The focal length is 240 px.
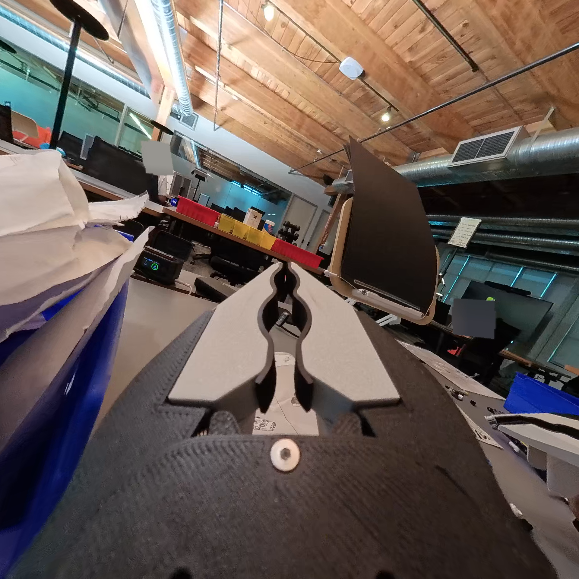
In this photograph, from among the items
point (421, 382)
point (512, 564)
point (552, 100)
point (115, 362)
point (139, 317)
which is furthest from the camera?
point (552, 100)

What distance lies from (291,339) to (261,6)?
4.397 m

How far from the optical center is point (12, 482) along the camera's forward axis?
100 mm

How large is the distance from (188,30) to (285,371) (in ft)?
19.835

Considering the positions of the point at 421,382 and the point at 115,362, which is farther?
the point at 115,362

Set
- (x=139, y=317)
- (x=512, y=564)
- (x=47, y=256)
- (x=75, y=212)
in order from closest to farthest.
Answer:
(x=512, y=564) < (x=47, y=256) < (x=75, y=212) < (x=139, y=317)

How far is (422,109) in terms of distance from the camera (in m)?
3.260

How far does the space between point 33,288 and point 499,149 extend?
3.779 metres

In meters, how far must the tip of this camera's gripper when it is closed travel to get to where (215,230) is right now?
1.607

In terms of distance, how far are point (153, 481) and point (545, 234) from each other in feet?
22.375

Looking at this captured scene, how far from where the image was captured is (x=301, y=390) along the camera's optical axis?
0.252ft

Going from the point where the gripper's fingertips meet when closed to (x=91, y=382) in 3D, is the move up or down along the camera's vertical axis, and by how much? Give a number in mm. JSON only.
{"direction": "down", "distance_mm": 46}

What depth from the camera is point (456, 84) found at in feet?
9.885

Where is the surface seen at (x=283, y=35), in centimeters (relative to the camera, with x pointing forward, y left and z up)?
(337.7, 7.8, 353.2)

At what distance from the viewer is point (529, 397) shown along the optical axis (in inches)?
23.67

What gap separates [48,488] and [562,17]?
3815mm

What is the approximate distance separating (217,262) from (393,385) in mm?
2163

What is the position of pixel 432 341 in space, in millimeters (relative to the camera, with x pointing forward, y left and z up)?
(2662, -1568, -570)

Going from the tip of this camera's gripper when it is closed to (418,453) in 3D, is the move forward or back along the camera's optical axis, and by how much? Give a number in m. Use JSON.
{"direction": "back", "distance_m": 0.099}

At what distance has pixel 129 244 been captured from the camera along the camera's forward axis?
0.699 feet

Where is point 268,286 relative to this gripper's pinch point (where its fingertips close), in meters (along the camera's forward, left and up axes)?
(-0.042, 0.010, -0.013)

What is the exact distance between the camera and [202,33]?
3989 millimetres

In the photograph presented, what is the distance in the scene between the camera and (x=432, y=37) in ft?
8.515

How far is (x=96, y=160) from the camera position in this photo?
1.989 metres

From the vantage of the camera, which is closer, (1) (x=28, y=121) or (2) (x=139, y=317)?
(2) (x=139, y=317)

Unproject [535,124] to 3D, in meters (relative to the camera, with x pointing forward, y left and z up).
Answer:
(3.054, -3.092, 2.072)

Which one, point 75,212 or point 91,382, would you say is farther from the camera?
point 75,212
